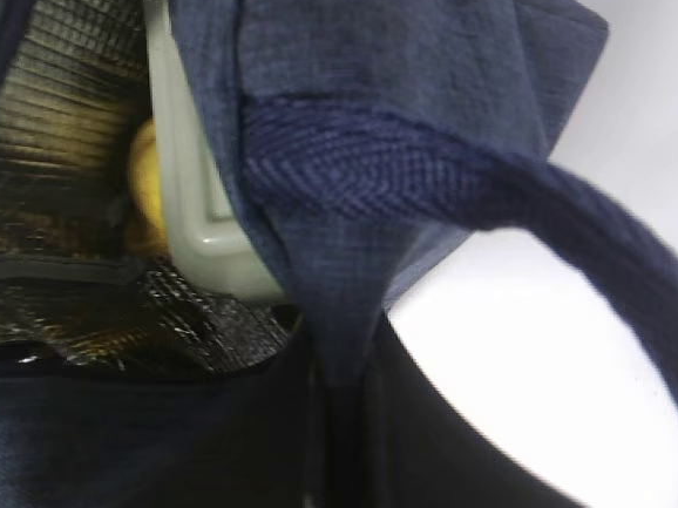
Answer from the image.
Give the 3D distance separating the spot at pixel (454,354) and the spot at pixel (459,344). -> 0.6 cm
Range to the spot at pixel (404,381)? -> 8.8 cm
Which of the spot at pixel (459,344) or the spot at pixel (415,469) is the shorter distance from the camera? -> the spot at pixel (415,469)
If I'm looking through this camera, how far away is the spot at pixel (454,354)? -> 29.9 cm
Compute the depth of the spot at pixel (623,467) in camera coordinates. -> 28.2 cm
